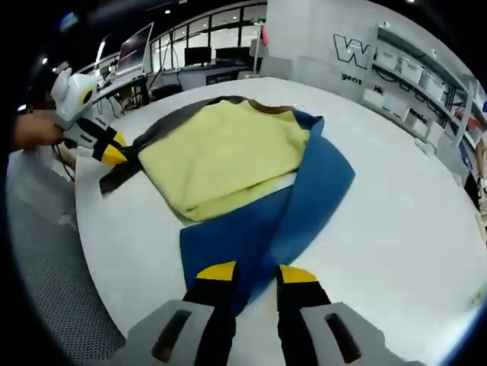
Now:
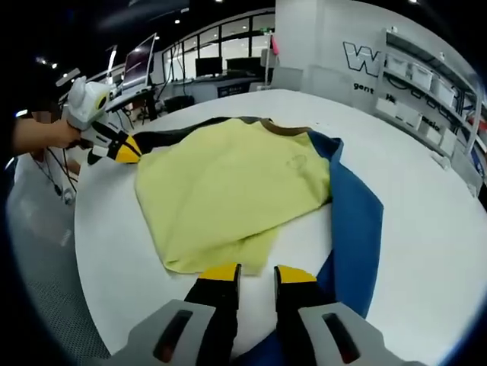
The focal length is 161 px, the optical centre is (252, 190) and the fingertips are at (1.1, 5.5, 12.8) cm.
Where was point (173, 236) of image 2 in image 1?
[187, 190]
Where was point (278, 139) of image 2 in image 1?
[265, 117]
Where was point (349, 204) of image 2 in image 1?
[321, 163]
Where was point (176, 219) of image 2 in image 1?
[187, 177]
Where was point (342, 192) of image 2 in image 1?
[316, 154]
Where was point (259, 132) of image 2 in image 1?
[248, 111]
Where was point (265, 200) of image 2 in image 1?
[259, 159]
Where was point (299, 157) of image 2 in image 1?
[285, 130]
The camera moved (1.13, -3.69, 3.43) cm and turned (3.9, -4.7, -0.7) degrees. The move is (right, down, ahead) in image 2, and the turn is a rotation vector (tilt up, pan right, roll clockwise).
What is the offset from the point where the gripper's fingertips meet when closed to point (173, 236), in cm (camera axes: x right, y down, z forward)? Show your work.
Match in image 1: (187, 190)
Lens distortion: too large to triangulate
Depth ~ 13.7 cm
Right of the camera ~ -7.7 cm
Down from the camera ~ 4.4 cm
From the fingertips = (right, down, depth) - fingertips = (-7.7, 4.4, 13.7) - (1.1, 5.5, 12.8) = (-8.8, -1.1, 0.9) cm
Would the fingertips close on that exact spot? no
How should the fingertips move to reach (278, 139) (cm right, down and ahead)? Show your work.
Match in image 1: (265, 117)
Lens distortion: too large to triangulate
Depth ~ 29.8 cm
Right of the camera ~ 4.9 cm
Down from the camera ~ -10.0 cm
From the fingertips = (right, down, depth) - fingertips = (4.9, -10.0, 29.8) - (1.1, 5.5, 12.8) = (3.8, -15.5, 17.0) cm
Would the fingertips close on that exact spot? no
